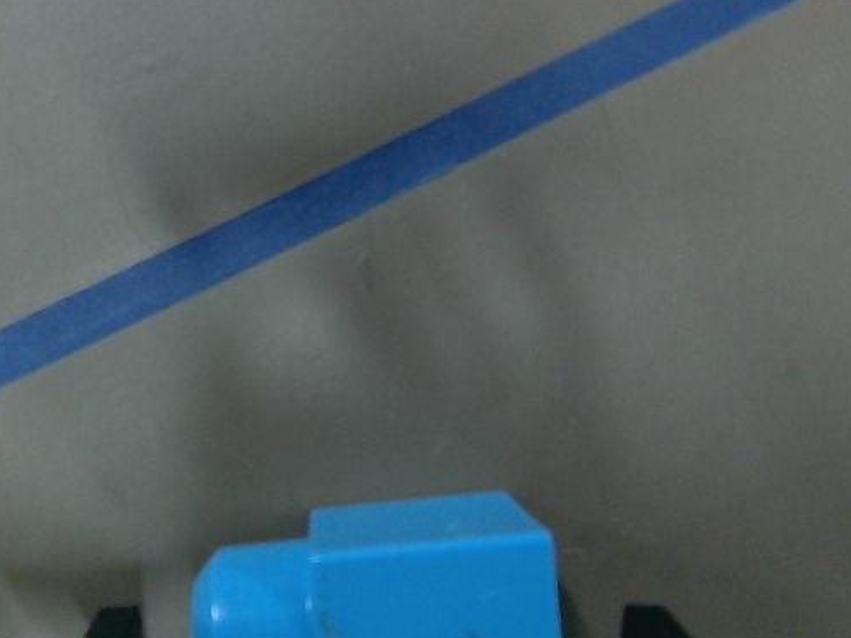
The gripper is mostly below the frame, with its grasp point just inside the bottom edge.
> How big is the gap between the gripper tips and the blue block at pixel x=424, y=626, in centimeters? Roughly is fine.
4
